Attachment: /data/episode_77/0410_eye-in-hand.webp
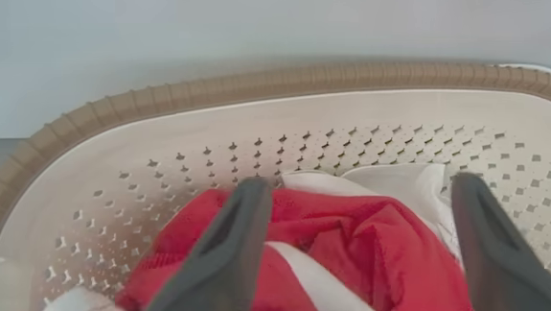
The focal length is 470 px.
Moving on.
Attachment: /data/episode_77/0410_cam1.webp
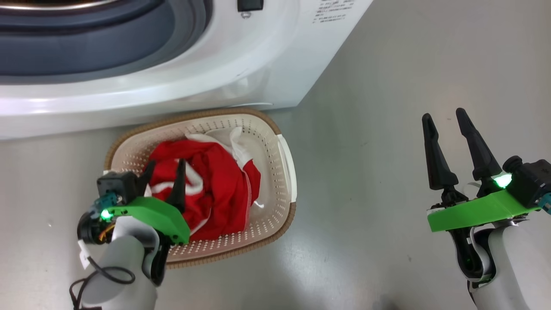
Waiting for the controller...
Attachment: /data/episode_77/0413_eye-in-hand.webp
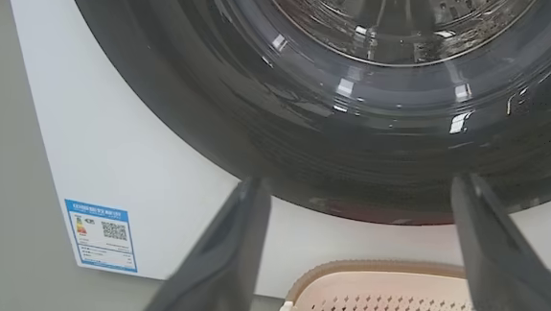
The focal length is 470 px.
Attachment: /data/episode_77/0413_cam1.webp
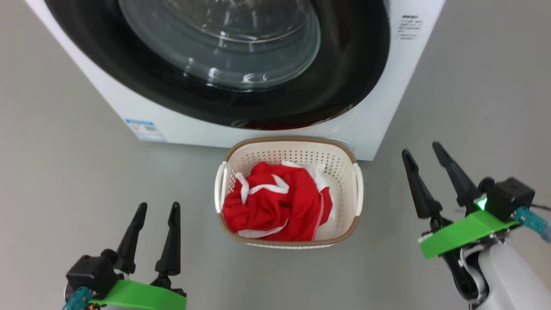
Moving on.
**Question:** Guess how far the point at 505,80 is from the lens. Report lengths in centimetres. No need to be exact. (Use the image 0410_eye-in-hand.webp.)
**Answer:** 22 cm

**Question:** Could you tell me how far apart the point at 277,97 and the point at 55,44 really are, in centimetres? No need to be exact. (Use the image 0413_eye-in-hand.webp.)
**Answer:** 20 cm

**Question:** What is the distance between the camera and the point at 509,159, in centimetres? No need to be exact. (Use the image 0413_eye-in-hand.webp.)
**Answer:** 37 cm

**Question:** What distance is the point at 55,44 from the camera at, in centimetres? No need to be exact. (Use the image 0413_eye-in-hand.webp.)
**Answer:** 43 cm

